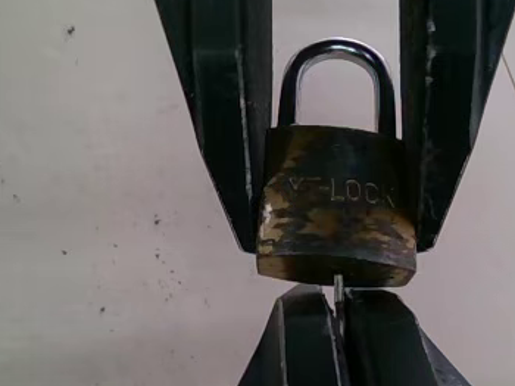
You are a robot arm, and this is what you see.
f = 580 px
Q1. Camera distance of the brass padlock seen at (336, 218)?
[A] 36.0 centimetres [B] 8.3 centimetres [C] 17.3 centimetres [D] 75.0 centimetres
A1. [B]

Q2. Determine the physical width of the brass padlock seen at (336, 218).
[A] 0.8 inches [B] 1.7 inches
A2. [A]

